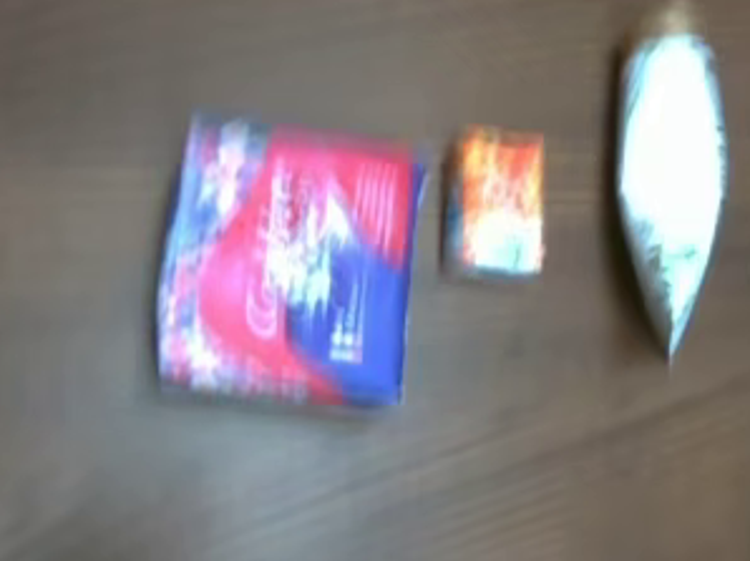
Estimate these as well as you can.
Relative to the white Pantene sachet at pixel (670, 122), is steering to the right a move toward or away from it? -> toward
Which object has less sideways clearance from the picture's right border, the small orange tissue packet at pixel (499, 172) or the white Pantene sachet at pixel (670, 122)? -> the white Pantene sachet
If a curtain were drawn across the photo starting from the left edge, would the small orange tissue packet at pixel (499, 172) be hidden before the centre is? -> no
